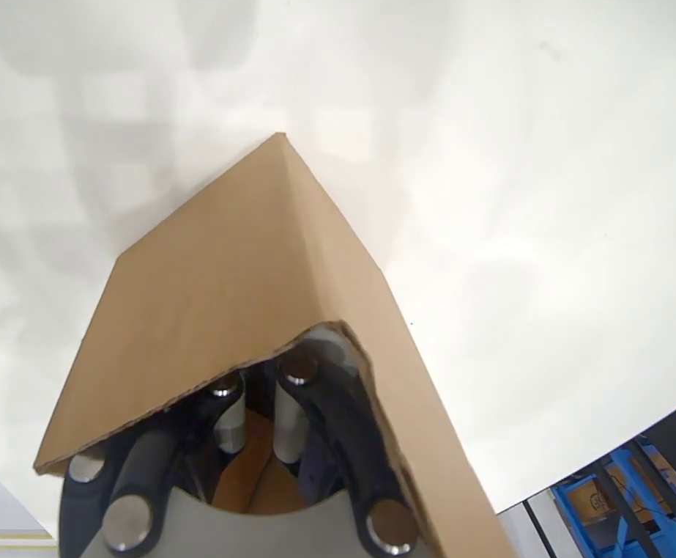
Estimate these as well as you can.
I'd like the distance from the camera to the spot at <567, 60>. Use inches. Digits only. 4.6
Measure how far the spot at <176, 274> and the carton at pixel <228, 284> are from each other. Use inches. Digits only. 0.9
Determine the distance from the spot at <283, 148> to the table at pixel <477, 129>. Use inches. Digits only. 2.7
